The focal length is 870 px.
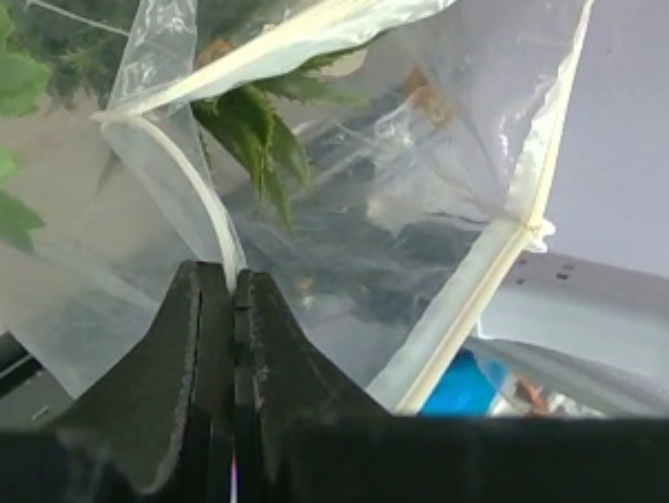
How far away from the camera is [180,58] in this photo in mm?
133

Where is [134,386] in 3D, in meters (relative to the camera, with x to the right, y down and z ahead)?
(-0.021, 0.014, 0.089)

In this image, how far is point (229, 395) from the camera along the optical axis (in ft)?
0.29

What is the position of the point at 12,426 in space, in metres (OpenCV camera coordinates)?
(-0.179, 0.097, 0.477)

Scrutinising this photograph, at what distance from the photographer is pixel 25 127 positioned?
141 millimetres

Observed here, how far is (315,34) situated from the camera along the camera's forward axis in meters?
0.14

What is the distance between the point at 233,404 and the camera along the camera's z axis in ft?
0.29

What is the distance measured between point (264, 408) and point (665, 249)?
2.888 feet

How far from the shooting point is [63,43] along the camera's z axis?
13.9 cm

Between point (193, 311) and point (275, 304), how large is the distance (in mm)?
12

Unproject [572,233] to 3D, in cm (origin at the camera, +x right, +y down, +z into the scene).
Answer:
(24.8, -2.1, 94.5)

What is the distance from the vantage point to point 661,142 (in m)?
0.85

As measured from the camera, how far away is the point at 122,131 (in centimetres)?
12.6

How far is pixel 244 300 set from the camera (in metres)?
0.12
